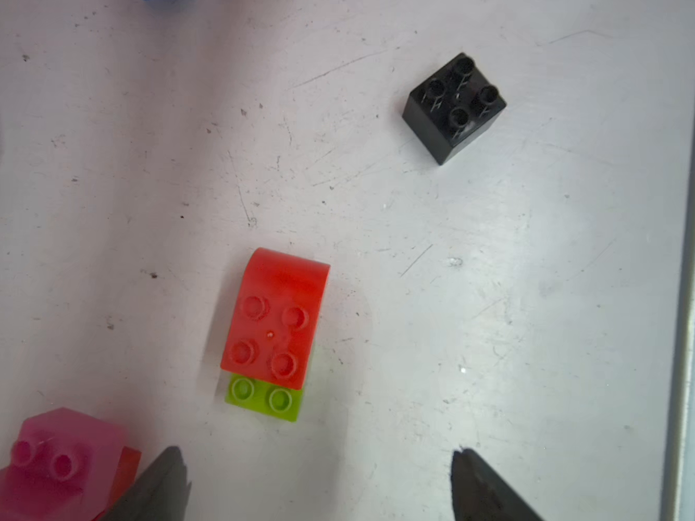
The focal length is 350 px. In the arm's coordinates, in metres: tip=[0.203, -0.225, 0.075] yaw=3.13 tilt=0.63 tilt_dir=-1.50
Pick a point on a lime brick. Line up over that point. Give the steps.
Lime brick: at (264, 399)
Spot straight below the gripper: (323, 411)
Offset right in the image ≈ -0.023 m
Offset up in the image ≈ 0.009 m
Image right, in the arm's axes = (cos(yaw), sin(yaw)) = (cos(3.13), sin(3.13)) = (-1.000, 0.012)
Image up, in the arm's axes = (-sin(yaw), cos(yaw)) = (-0.012, -1.000)
Move = offset right × image right + offset up × image up = -0.023 × (-1.000, 0.012) + 0.009 × (-0.012, -1.000) = (0.023, -0.009) m
Target = tip + move = (0.203, -0.225) + (0.023, -0.009) = (0.226, -0.234) m
Distance to move = √(0.023² + (-0.009)²) = 0.025 m
Already lined up (within 0.02 m)? 0.025 ≥ 0.02, so no
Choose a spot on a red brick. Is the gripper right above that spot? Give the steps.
Red brick: at (275, 319)
Spot straight below the gripper: (323, 411)
Offset right in the image ≈ -0.016 m
Offset up in the image ≈ 0.040 m
Image right, in the arm's axes = (cos(yaw), sin(yaw)) = (cos(3.13), sin(3.13)) = (-1.000, 0.012)
Image up, in the arm's axes = (-sin(yaw), cos(yaw)) = (-0.012, -1.000)
Move = offset right × image right + offset up × image up = -0.016 × (-1.000, 0.012) + 0.040 × (-0.012, -1.000) = (0.016, -0.040) m
Target = tip + move = (0.203, -0.225) + (0.016, -0.040) = (0.219, -0.265) m
Distance to move = √(0.016² + (-0.040)²) = 0.043 m
Lined up (within 0.02 m)? 0.043 ≥ 0.02, so no
